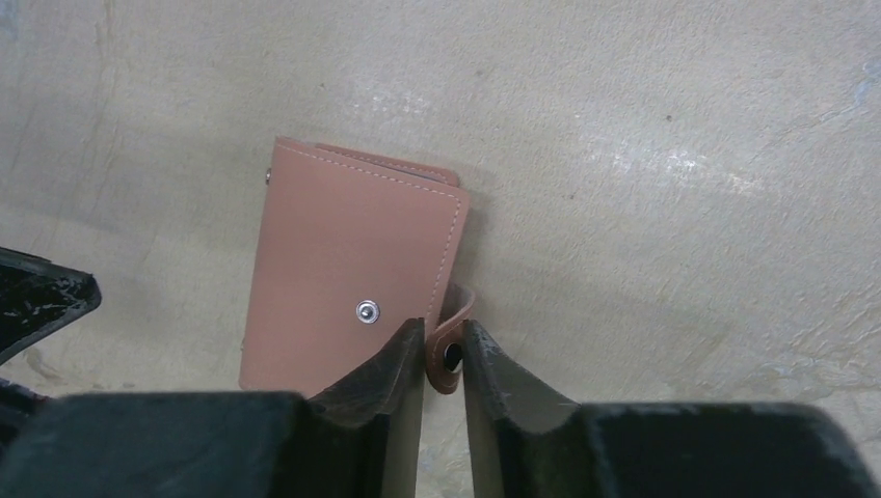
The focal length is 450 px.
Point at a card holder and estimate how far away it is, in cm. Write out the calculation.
Position in the image: (365, 212)
Edges: (255, 262), (473, 293)
Size in the image = √((473 − 255)² + (293 − 262)²) = 220 px
True size ≈ 8.5 cm
Depth = focal length × true size ÷ size in the image = 450 × 8.5 ÷ 220 = 17.4 cm
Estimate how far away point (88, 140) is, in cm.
19.8
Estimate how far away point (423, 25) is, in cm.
16.4
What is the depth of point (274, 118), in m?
0.18
